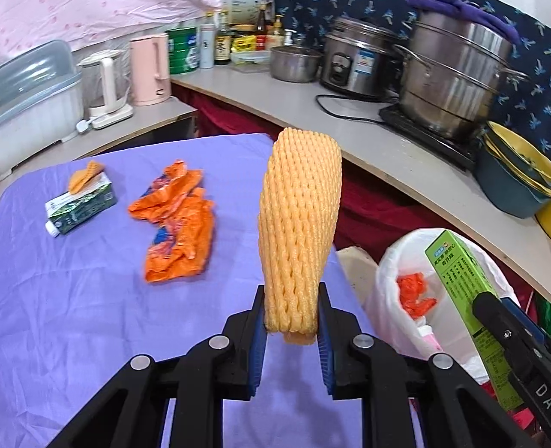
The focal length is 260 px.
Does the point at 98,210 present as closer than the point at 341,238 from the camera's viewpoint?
Yes

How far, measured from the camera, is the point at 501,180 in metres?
0.40

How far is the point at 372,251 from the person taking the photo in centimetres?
64.9

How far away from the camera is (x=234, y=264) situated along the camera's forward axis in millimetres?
332

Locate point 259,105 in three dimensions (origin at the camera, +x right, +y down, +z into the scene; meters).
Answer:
(-0.044, -0.302, 0.629)

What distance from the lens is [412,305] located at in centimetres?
39.3

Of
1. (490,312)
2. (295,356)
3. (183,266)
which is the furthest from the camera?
(183,266)

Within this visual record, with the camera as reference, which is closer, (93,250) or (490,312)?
(490,312)

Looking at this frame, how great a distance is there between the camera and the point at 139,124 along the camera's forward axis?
0.66m

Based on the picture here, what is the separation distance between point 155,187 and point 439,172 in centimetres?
55.9

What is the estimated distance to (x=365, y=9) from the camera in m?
0.73

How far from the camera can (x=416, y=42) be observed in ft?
1.48

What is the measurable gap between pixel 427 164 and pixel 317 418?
0.53m

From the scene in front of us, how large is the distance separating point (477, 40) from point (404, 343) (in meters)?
0.60

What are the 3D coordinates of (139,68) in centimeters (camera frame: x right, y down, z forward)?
(-45.3, -50.3, 66.6)

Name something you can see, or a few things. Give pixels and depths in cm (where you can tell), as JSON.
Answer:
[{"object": "yellow foam net", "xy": [300, 232]}, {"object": "small carton", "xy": [79, 204], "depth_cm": 32.2}, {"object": "worktop", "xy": [54, 310]}, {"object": "orange wrapper", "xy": [178, 219], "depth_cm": 36.0}]

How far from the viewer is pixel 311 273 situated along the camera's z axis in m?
0.12

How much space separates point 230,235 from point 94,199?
9.09 inches
